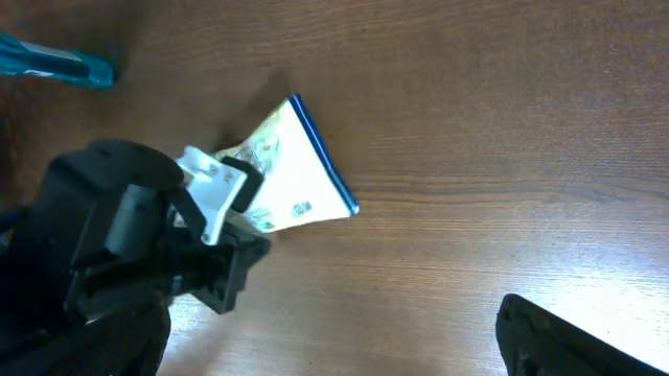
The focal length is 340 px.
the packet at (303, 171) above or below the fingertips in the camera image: Above
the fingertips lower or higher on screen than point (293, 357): Higher
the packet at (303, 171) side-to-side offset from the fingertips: Left 0.031 metres
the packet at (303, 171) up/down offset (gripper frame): Down 0.065 metres
